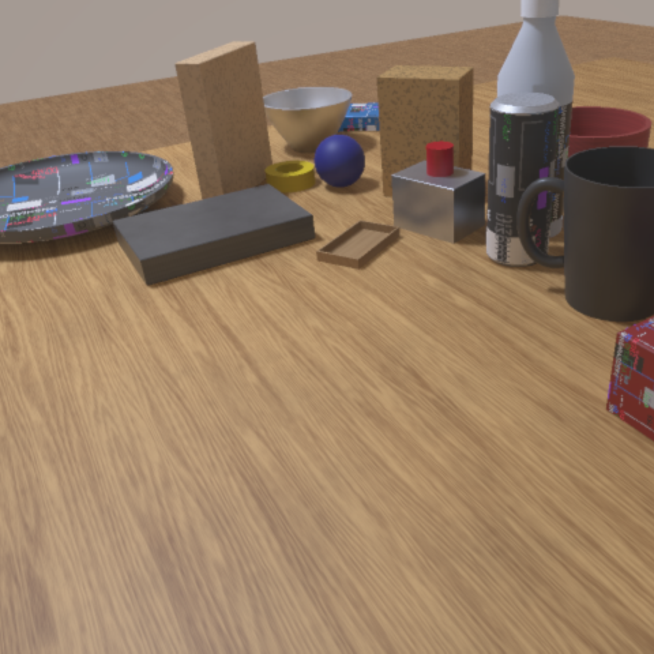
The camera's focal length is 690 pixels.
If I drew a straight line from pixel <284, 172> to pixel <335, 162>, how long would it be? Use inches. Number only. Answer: 4
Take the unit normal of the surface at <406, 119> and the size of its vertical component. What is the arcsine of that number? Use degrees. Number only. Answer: 0
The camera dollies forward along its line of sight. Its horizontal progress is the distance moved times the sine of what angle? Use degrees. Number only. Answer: 59
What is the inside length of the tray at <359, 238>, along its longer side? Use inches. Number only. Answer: 3
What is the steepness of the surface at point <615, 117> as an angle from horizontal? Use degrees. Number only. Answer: 89
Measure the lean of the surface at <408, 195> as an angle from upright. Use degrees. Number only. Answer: 0
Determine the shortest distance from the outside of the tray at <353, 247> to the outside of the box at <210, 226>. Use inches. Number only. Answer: 1
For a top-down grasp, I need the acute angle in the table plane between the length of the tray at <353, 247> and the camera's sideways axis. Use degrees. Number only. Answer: 57
